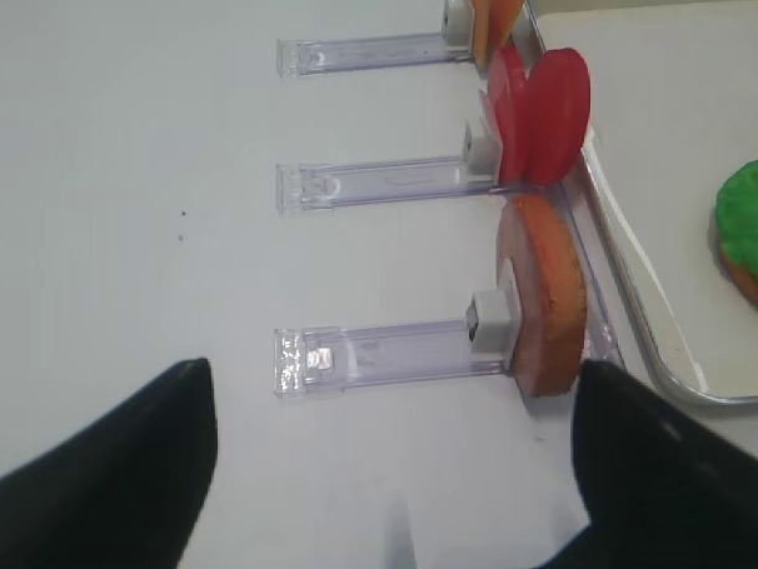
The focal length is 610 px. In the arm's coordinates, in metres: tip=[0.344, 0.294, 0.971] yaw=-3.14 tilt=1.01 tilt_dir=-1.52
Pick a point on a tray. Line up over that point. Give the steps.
Tray: pixel (683, 49)
Where the gripper would land: (418, 555)
Offset right in the picture ≈ 0.200 m
Offset up in the picture ≈ 0.320 m
Picture right, in the arm's axes = (cos(yaw), sin(yaw)) = (cos(-3.14), sin(-3.14)) = (-1.000, -0.002)
Picture up, in the arm's axes = (-sin(yaw), cos(yaw)) = (0.002, -1.000)
Move = offset right × picture right + offset up × picture up = 0.200 × (-1.000, -0.002) + 0.320 × (0.002, -1.000) = (-0.199, -0.320) m
Goal = tip + move = (0.344, 0.294) + (-0.199, -0.320) = (0.145, -0.026) m
Distance to move = √((-0.199)² + (-0.320)²) = 0.377 m
Lined up to begin with (within 0.02 m)? 0.377 ≥ 0.02, so no
